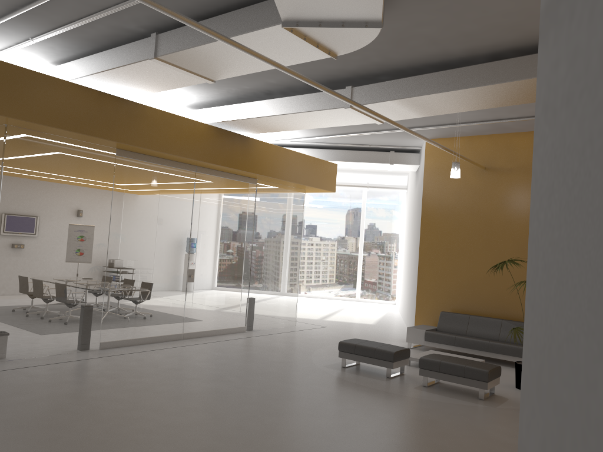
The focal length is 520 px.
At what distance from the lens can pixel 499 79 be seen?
6463 mm

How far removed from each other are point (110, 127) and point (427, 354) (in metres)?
6.51

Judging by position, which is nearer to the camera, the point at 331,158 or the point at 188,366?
the point at 188,366

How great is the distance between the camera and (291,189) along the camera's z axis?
1222 cm

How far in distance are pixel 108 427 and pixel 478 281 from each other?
8.00 meters

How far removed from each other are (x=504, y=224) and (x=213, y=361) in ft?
20.9

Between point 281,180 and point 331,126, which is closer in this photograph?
point 331,126

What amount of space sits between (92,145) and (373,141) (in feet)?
21.4

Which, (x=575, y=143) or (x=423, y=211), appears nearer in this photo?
(x=575, y=143)

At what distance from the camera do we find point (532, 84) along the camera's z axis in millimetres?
6437

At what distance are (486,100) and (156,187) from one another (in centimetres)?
559

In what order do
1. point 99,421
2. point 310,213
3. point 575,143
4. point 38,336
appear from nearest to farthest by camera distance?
point 575,143
point 99,421
point 38,336
point 310,213

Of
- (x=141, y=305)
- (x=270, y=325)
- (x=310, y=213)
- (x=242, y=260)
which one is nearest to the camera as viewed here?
(x=141, y=305)

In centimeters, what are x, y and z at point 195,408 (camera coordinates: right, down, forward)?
(-119, 203, 582)

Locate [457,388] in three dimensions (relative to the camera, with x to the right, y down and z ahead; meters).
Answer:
(2.24, 2.35, 7.52)

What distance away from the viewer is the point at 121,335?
875 centimetres

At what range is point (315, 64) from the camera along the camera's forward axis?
7479 millimetres

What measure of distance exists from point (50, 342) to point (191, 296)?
8.99 ft

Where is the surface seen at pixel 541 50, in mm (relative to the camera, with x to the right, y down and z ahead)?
(1663, -1214, 3619)

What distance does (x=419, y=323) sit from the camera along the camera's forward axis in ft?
37.7

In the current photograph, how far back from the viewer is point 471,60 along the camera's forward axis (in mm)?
6936

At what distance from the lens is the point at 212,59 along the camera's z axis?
6.43 m

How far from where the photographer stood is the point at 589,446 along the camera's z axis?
248cm
